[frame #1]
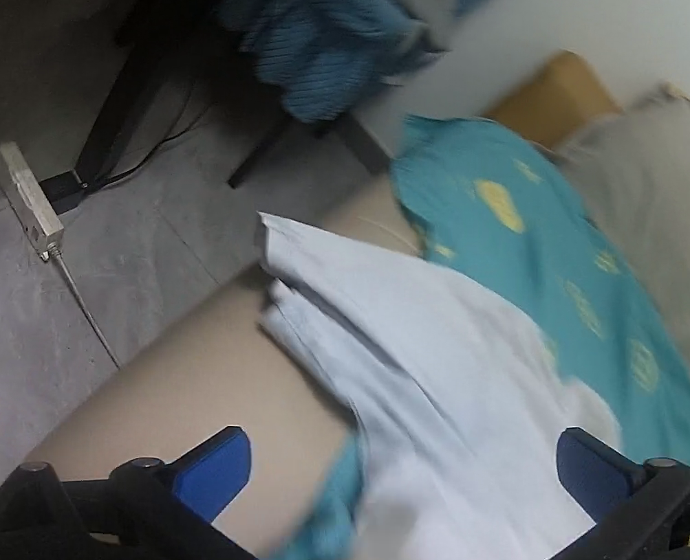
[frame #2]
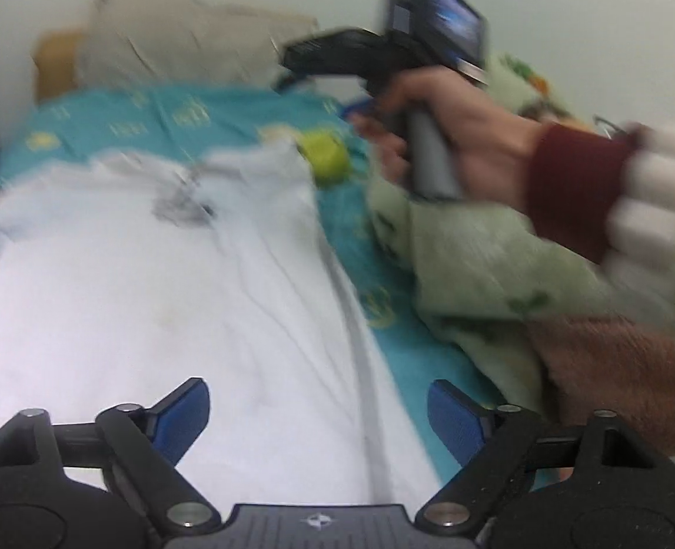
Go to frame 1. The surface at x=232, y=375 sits 26.6 centimeters from the camera.
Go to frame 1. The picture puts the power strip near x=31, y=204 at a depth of 57.8 centimeters.
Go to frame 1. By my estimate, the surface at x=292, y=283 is 29.2 centimeters from the camera.
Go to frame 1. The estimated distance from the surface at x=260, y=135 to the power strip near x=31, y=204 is 55.0 centimeters.
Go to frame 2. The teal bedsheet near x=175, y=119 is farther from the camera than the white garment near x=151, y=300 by 48.8 centimeters.
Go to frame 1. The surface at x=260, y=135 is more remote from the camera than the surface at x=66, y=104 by 28.8 centimeters.
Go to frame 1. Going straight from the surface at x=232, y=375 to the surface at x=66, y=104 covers 72.9 centimeters.
